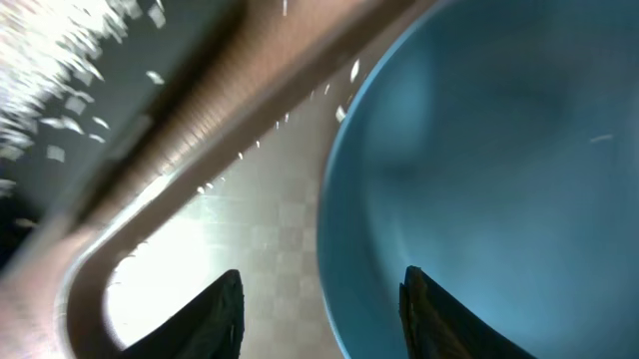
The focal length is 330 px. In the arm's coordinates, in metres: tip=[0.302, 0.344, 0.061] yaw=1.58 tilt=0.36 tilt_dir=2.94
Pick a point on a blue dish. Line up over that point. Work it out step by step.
Blue dish: pixel (480, 190)
Spot straight below the gripper: (306, 237)
Gap right in the picture ≈ 0.088 m
Gap up in the picture ≈ 0.023 m
Picture right, in the arm's axes = (cos(yaw), sin(yaw)) = (cos(1.58), sin(1.58)) = (-0.009, 1.000)
Picture up, in the arm's axes = (-sin(yaw), cos(yaw)) = (-1.000, -0.009)
Move = gap right * picture right + gap up * picture up = 0.088 * (-0.009, 1.000) + 0.023 * (-1.000, -0.009) = (-0.024, 0.088) m
Goal = tip + move = (0.302, 0.344) + (-0.024, 0.088) = (0.278, 0.432) m
Distance to move = sqrt((-0.024)^2 + 0.088^2) = 0.091 m
Already lined up (within 0.02 m)? 0.091 >= 0.02, so no
